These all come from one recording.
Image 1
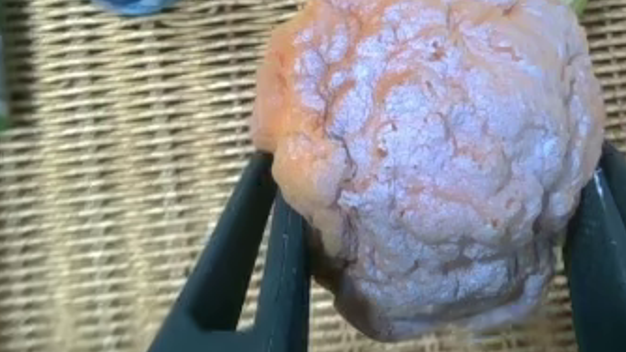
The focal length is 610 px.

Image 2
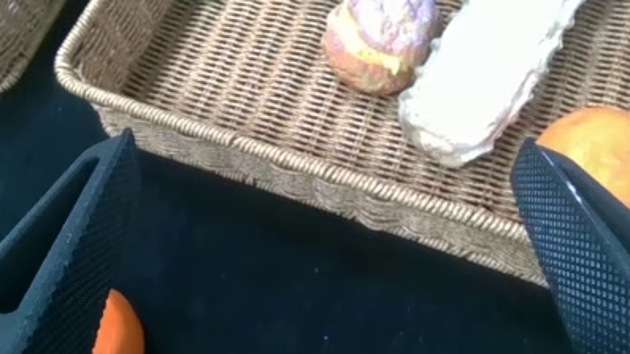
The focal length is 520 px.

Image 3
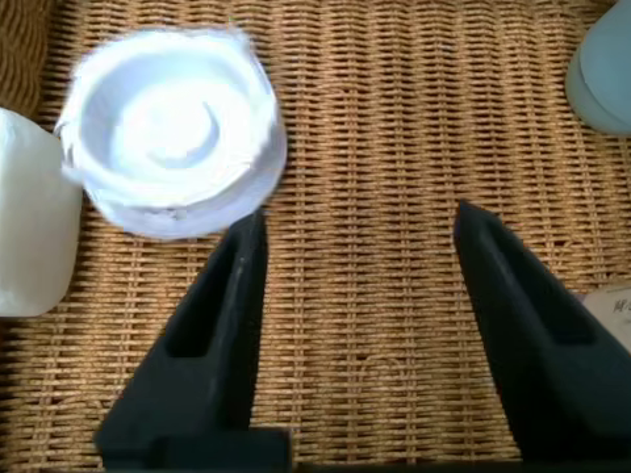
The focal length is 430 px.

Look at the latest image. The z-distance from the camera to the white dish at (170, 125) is 7.9 inches.
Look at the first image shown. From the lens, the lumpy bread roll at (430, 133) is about 3.2 inches away.
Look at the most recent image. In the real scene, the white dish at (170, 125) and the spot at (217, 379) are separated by 6.1 inches, point to point.
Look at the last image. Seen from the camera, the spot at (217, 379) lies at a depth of 3.0 inches.
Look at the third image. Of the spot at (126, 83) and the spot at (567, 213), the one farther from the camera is the spot at (567, 213).
